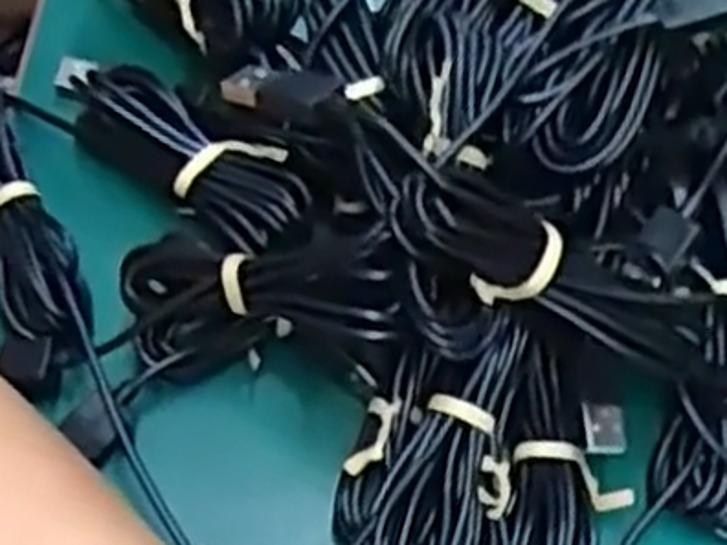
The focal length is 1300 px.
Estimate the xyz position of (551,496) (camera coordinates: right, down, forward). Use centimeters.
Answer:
(5.4, 6.4, 37.0)

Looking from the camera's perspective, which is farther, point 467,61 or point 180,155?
point 180,155

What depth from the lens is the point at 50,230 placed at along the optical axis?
1.272ft

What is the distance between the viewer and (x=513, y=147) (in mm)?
352

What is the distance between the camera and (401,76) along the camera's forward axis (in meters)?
0.35

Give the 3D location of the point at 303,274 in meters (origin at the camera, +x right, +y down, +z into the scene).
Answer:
(-0.016, 0.001, 0.348)

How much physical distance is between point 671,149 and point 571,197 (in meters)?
0.03

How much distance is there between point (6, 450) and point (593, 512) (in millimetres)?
164

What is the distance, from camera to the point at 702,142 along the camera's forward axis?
37.3 centimetres

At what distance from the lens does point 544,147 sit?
353mm

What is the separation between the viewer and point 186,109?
1.335 feet

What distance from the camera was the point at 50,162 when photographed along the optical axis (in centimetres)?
42.4

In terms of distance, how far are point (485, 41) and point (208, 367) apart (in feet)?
0.41

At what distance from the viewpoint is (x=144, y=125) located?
0.40 meters

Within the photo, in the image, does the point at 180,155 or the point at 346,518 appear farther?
the point at 180,155

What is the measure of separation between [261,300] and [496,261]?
2.74 inches

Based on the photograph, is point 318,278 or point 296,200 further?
point 296,200

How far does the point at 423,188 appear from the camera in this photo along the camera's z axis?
30.9cm

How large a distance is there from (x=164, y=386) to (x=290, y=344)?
0.04 meters

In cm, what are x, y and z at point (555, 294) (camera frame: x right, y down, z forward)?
(4.7, 0.6, 32.3)

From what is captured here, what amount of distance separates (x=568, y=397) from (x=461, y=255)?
3.12 inches
